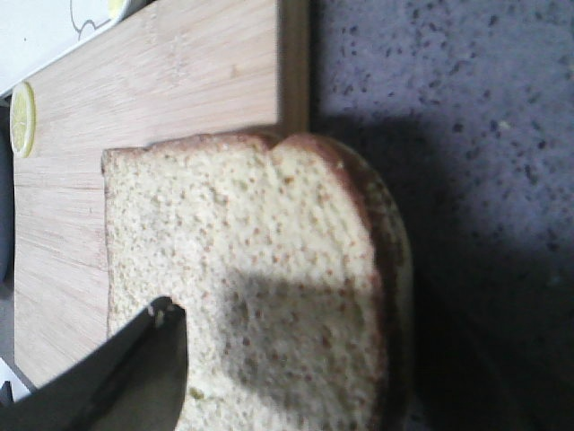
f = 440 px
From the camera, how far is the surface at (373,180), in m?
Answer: 0.105
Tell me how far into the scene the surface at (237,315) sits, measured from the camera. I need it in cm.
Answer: 13.1
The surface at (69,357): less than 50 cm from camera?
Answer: Yes.
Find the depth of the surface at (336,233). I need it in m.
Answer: 0.103
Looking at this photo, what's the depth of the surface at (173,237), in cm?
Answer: 15.6
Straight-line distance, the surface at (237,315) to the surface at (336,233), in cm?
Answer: 4.6
